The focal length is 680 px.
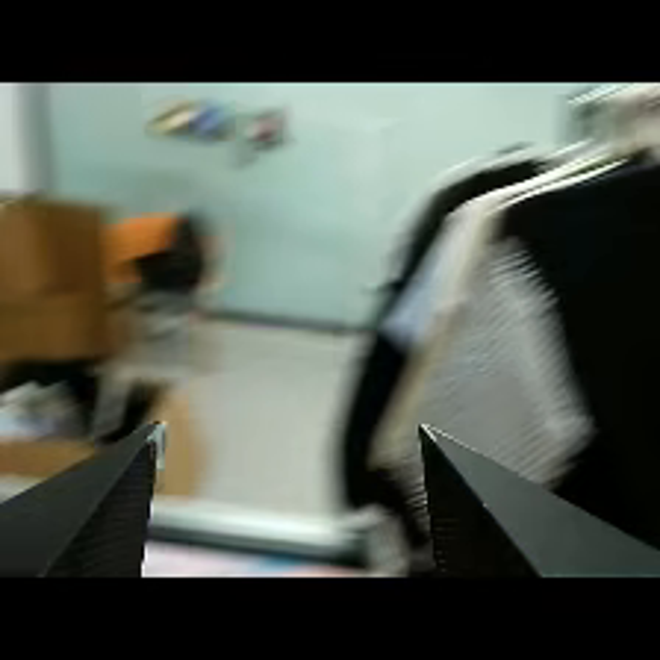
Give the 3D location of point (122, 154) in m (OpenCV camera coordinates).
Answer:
(-1.036, -1.338, 4.271)

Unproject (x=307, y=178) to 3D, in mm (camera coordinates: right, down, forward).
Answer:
(136, -1182, 4244)

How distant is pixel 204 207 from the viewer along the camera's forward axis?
14.260 ft

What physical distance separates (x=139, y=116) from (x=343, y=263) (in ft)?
5.142

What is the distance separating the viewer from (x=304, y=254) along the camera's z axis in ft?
14.442

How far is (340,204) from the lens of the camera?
4.280 metres

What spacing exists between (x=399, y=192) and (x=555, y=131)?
0.968 metres

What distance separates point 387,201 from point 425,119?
53.1 centimetres

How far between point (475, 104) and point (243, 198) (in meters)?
1.522

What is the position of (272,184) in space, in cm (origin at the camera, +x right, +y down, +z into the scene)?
(-8.6, -115.3, 427.2)

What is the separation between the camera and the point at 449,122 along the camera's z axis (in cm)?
410.1

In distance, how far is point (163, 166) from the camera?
4.278 metres

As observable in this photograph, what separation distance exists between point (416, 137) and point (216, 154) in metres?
1.243

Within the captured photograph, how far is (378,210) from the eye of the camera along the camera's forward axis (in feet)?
14.015

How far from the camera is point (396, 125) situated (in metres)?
4.126

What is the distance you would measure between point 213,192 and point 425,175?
133.6 cm

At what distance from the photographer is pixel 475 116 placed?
160.67 inches

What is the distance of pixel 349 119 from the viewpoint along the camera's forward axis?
4128mm
